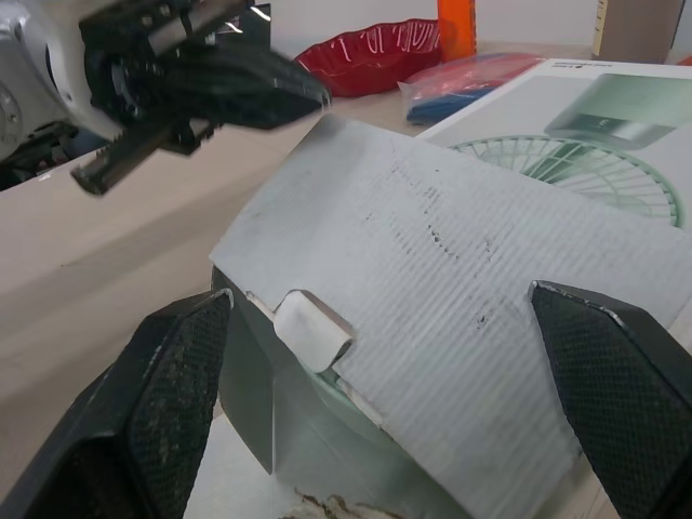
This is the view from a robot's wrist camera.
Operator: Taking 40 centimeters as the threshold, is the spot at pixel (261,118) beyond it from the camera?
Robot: no
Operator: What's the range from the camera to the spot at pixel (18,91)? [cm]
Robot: About 21.1 centimeters.
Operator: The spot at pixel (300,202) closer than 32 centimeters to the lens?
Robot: yes
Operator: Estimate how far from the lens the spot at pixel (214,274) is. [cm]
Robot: Depth: 17.2 centimeters.
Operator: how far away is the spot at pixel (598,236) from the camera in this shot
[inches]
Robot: Somewhere near 4.2 inches.
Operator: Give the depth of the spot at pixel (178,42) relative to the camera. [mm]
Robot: It's 175 millimeters away.
